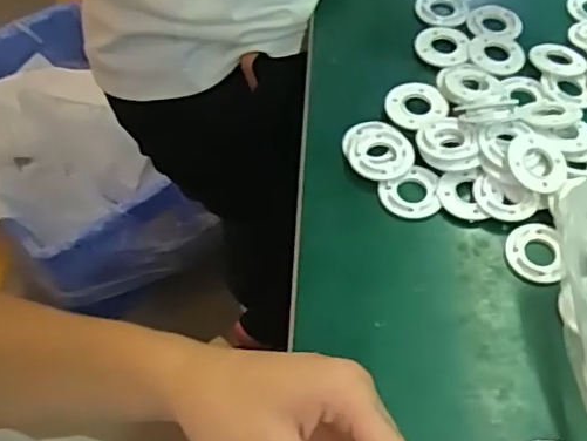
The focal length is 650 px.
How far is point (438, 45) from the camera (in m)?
0.524
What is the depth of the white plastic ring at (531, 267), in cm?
43.2
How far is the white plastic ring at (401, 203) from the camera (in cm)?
44.8
